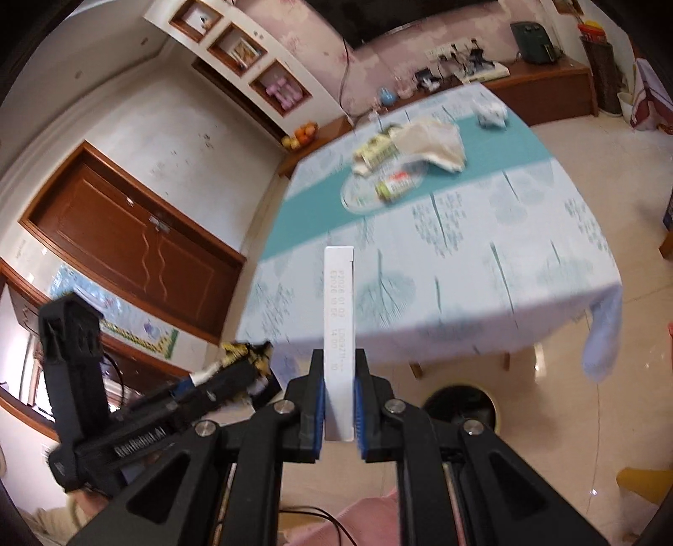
The actual distance between the point at 121,345 and the point at 219,92 is close to 3.1 meters.
The camera's distance to the point at 270,120 is greater than its distance to the point at 534,147 by 2.5 meters.
Out of the point at 510,185 and the point at 219,92, the one further from the camera is the point at 219,92.
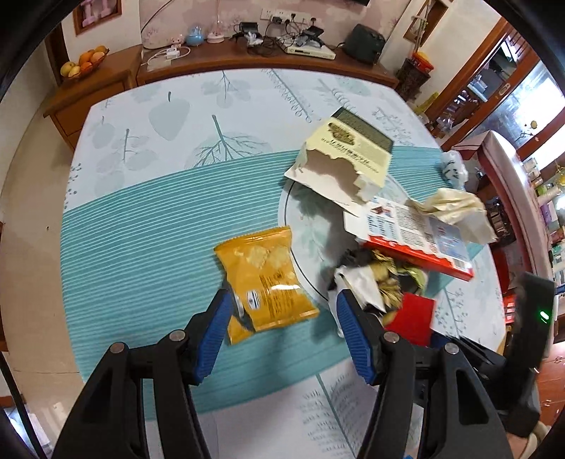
The actual distance between the point at 301,232 and the point at 97,258 is close to 0.2 meters.
Out of the point at 301,232 and the point at 228,275, the one further from the camera is the point at 301,232.
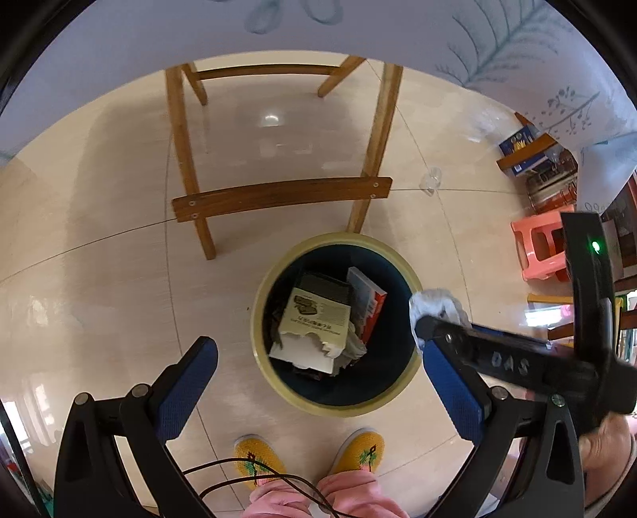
The actual distance between the point at 129,369 and the point at 155,250 is close to 0.3 meters.
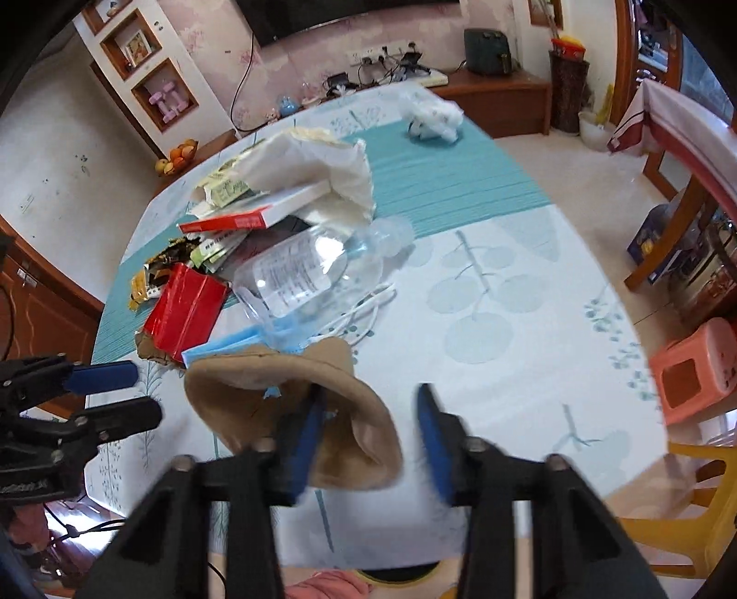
The actual distance between the point at 517,99 and the point at 168,313 is close to 1.7 meters.
